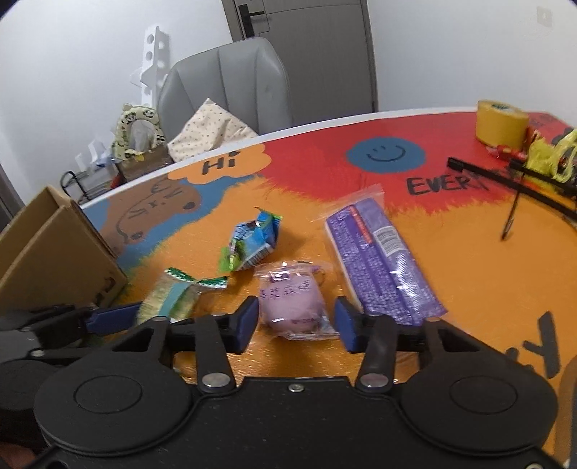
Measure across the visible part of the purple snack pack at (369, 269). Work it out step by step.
Physical size ≈ 2.5 cm
Edges: (347, 280), (384, 263)
Apparent size = √((384 - 347)² + (280 - 263)²) = 41 px
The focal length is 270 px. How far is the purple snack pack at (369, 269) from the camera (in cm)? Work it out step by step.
Distance from the camera = focal length · physical size / apparent size = 270 · 2.5 / 41 = 16.5 cm
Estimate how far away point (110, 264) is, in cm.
19.5
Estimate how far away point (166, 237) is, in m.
0.260
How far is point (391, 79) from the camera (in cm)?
134.3
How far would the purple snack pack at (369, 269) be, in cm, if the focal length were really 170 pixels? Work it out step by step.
Distance from the camera = focal length · physical size / apparent size = 170 · 2.5 / 41 = 10.4 cm
